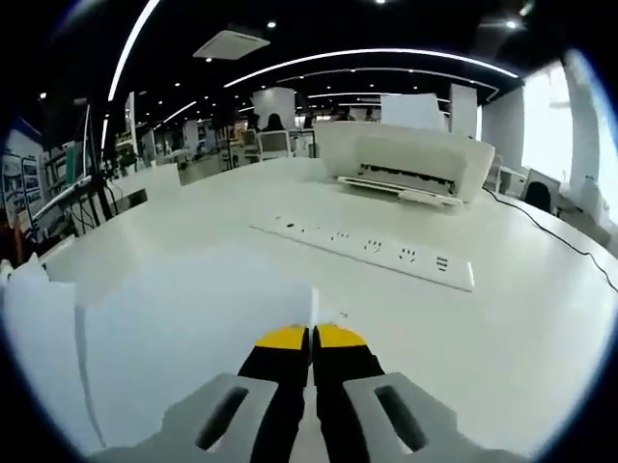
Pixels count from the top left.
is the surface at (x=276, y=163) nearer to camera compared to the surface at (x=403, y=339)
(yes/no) No.
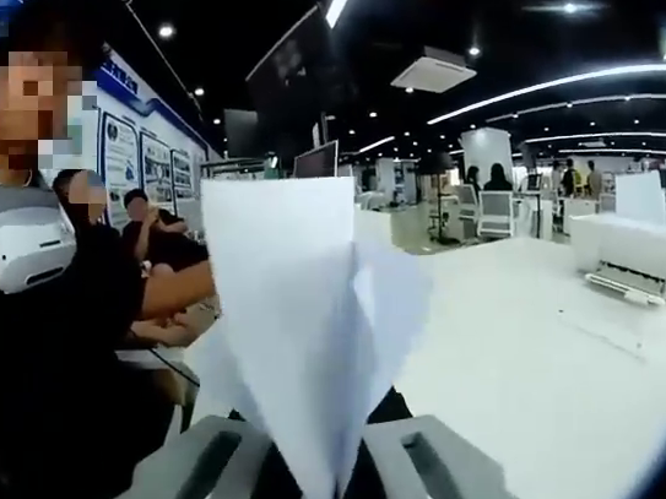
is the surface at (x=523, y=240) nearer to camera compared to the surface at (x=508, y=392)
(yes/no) No.
